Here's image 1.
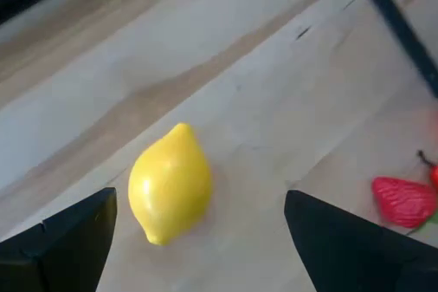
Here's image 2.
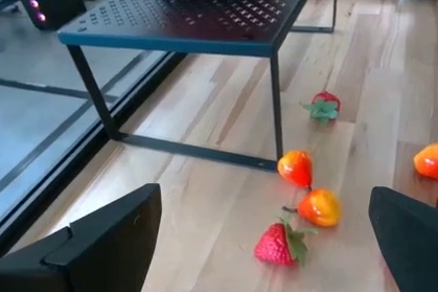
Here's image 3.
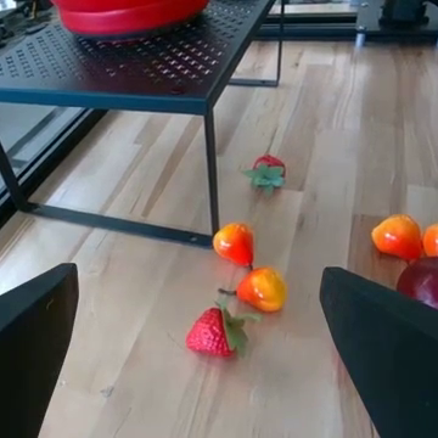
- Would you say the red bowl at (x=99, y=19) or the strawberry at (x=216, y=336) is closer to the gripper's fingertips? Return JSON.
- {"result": "strawberry"}
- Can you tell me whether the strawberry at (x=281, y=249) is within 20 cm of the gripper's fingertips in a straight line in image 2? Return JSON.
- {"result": true}
